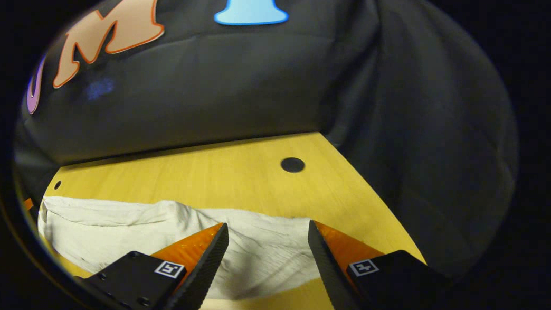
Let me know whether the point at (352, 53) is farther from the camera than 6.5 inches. yes
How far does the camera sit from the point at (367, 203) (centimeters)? ~27.8 centimeters
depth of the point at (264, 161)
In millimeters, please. ~361 millimeters
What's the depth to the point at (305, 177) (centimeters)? ~33.0 centimeters
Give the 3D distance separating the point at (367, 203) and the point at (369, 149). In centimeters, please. ~32.3 centimeters
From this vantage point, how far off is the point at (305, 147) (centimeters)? ~41.6 centimeters
